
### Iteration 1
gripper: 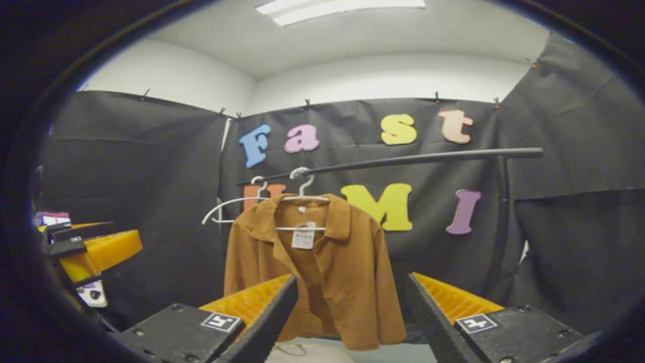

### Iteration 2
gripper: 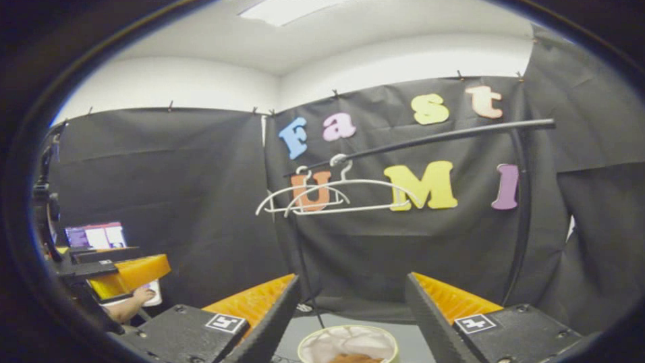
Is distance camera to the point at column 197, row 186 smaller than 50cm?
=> No.
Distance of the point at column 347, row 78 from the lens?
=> 135.1cm.
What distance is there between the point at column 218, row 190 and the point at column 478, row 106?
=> 164.7cm.
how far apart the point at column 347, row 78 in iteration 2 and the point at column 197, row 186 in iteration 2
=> 137.0cm.
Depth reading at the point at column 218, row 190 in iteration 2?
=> 126.0cm.
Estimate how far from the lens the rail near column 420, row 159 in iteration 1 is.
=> 28.4cm.
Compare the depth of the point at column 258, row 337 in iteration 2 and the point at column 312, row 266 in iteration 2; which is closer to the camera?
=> The point at column 258, row 337 in iteration 2.
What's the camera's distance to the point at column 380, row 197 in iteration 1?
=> 100.1cm.
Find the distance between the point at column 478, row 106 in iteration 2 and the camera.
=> 72.1cm.
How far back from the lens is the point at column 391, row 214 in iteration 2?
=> 106.7cm.
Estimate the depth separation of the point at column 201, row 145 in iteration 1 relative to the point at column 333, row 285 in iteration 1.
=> 64.6cm.
